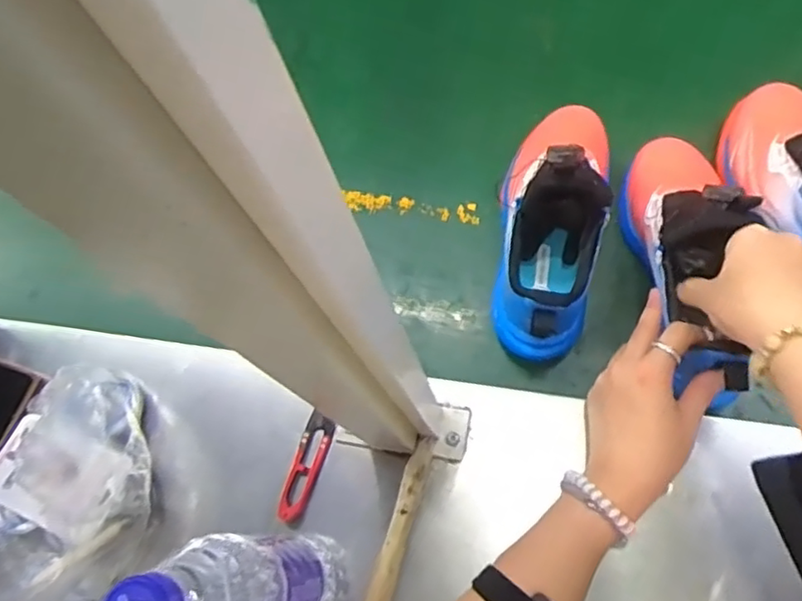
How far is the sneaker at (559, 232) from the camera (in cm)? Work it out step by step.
Opposite edges: (577, 104), (518, 359)
Actual size across the view ≈ 21.2 cm
Apparent size = √((577 − 518)² + (359 − 104)²) = 262 px
Focal length ≈ 620 px
Depth = focal length × actual size / apparent size = 620 × 21.2 / 262 = 50.2 cm
